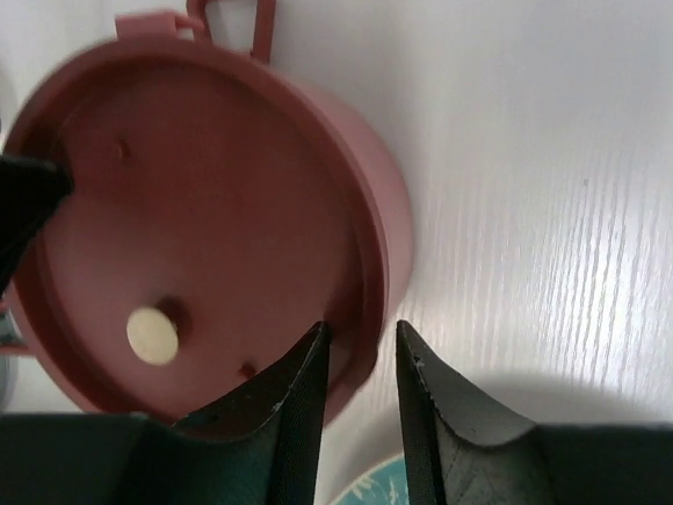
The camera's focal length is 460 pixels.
(1) Along the approach direction, how far must the gripper still advance to reach the lid at x=200, y=245? I need it in centimeters.
Solution: approximately 2.3 centimetres
(2) Does the lid at x=200, y=245 lie on the left-hand or right-hand side of the gripper?
Solution: left
